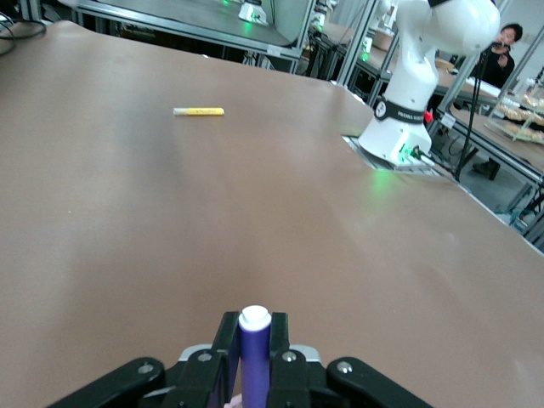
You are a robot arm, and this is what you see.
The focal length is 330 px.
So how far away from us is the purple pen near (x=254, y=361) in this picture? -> The purple pen near (x=254, y=361) sits about 5.9 inches away.
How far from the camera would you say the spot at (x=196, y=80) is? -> That's 43.3 inches.
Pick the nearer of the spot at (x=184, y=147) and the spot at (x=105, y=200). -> That would be the spot at (x=105, y=200).
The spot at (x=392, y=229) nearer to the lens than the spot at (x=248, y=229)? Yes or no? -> No
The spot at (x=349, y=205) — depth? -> 26.7 inches or so.
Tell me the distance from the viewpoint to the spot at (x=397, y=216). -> Around 27.2 inches.
